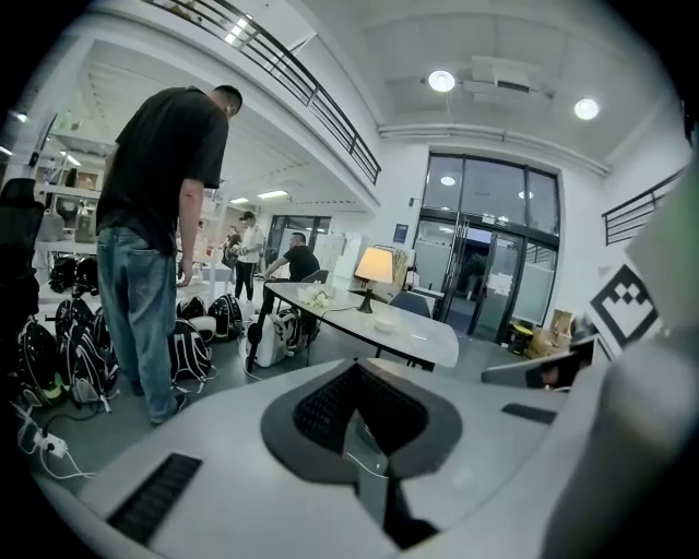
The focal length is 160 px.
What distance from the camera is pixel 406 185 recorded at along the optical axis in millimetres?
3719

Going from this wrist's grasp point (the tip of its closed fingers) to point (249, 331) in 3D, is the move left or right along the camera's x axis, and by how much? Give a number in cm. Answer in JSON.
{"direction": "left", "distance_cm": 83.6}

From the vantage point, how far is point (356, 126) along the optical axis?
2817mm

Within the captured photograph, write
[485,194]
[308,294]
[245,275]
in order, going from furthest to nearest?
[485,194]
[245,275]
[308,294]

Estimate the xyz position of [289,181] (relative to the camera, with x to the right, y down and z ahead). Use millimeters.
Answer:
(-1489, -2342, 3540)

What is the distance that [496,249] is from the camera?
2972mm

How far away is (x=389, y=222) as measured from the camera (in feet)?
12.732

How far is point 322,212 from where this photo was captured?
4.787 m

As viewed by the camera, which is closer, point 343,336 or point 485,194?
point 343,336

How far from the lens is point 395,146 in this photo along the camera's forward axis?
382.0 centimetres

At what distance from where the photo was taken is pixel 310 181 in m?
3.457

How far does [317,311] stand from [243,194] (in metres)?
5.603

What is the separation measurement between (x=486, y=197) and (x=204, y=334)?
536.1cm

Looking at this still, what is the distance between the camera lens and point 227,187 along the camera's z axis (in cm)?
135.2

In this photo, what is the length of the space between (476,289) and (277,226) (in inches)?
256.65

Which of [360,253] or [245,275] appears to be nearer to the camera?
[245,275]

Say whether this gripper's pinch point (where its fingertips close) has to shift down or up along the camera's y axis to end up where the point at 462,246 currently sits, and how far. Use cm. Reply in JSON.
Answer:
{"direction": "up", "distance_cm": 70.2}

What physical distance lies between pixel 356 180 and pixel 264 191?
271.9 centimetres

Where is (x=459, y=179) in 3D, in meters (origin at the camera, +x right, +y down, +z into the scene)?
(2.685, -2.459, 3.322)

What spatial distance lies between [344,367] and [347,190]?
3.411 m

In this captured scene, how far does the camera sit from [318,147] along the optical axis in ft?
6.555

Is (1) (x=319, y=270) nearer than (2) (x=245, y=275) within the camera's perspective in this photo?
Yes

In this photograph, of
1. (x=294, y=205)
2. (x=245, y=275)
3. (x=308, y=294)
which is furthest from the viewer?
(x=294, y=205)

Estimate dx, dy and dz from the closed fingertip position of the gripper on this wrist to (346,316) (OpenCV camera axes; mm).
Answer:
(-30, 131, 677)

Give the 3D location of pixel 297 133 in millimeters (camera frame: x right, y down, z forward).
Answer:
(-687, -1850, 1655)

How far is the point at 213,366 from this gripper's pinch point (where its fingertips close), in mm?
1370

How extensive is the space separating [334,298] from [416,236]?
11.049 ft
